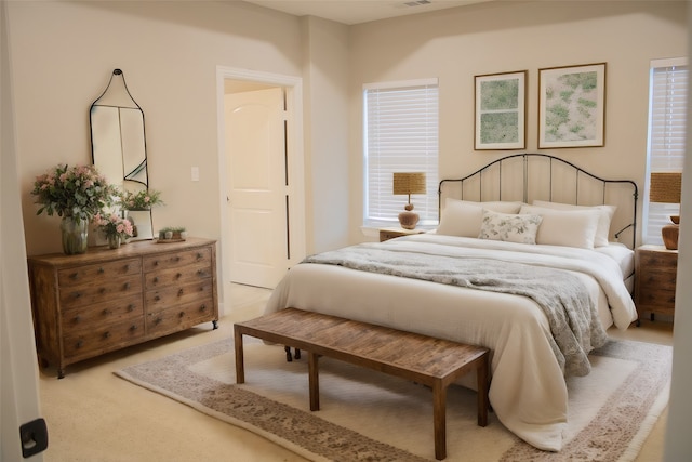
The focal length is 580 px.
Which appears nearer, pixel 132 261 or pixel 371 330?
pixel 371 330

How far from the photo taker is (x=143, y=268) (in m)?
4.02

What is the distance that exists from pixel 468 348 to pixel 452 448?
492mm

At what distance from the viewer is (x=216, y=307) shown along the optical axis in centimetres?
461

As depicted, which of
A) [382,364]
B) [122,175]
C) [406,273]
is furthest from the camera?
[122,175]

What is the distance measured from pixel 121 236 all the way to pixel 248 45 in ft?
7.03

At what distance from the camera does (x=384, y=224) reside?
20.2 feet

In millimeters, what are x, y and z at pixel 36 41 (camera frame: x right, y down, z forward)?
(-1995, -1219, 3729)

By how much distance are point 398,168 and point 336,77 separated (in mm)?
1144

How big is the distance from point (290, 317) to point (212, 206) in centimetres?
177

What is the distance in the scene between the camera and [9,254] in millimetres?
793

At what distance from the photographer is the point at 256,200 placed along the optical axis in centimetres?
607

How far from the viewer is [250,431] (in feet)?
9.51

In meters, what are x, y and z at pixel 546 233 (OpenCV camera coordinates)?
(1.56, 0.02, 4.50)

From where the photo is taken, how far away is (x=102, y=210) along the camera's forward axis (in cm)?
397

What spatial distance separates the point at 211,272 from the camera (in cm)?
452

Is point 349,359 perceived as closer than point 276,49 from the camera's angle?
Yes

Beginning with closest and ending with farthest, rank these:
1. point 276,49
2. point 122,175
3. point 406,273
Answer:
point 406,273, point 122,175, point 276,49

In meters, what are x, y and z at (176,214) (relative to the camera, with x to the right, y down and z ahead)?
(-1.37, -0.13, 4.68)

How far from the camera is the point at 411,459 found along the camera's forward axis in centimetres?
258

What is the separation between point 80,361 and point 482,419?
2688mm

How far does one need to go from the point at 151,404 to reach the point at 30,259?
1281 mm

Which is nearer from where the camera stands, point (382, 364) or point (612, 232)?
point (382, 364)
